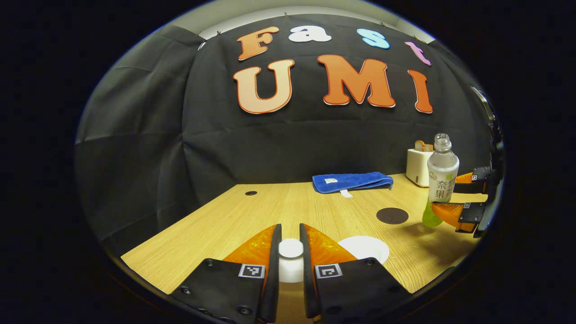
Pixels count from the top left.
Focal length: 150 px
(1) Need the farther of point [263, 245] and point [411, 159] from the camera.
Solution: Point [411, 159].
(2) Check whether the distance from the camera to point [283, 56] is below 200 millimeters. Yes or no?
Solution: No.
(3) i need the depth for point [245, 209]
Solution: 468 millimeters.
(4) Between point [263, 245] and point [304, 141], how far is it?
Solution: 608 millimeters.
